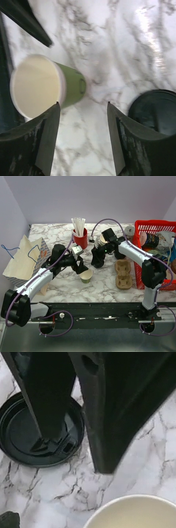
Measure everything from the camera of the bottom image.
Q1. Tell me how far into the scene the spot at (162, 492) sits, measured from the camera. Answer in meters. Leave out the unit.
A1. 0.322

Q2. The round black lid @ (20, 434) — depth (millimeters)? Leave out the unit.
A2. 334

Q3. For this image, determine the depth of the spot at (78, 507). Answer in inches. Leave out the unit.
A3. 12.1

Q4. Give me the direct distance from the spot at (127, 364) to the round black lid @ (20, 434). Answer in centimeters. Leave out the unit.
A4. 20.8

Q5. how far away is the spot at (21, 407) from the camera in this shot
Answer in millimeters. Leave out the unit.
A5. 346

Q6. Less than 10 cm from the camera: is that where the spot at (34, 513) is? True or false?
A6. false

